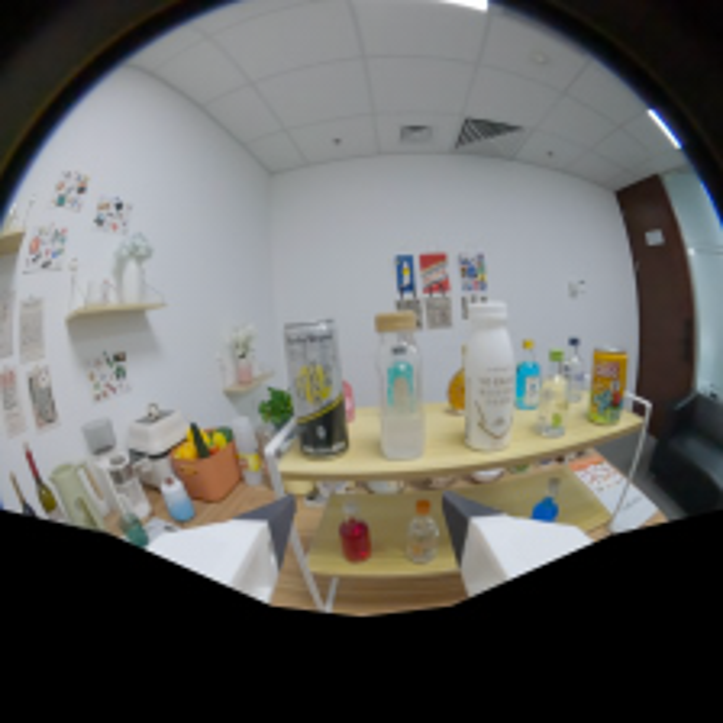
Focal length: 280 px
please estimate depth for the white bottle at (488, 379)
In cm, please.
Estimated at 24.8 centimetres.
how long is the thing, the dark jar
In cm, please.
Around 13.1 centimetres, longest side.
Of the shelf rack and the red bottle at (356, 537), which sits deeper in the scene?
That's the red bottle.
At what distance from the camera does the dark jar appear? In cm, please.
Its depth is about 27.1 centimetres.
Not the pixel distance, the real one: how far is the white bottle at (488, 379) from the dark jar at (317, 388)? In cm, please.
Roughly 16.4 centimetres in a straight line.
